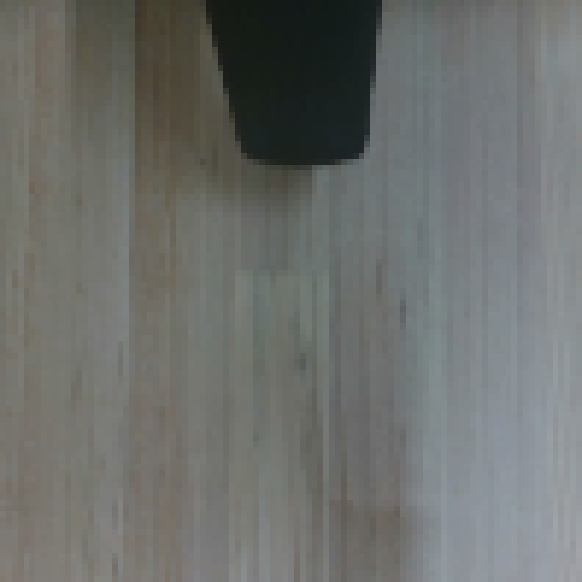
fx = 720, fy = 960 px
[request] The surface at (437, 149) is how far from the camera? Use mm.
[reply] about 233 mm
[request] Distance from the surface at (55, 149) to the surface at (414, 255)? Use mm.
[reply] about 121 mm
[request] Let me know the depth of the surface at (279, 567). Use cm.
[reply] about 22.6 cm
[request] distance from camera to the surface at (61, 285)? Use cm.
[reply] about 23.8 cm
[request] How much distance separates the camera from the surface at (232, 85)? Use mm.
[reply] about 158 mm
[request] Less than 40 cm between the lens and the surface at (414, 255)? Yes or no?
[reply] yes
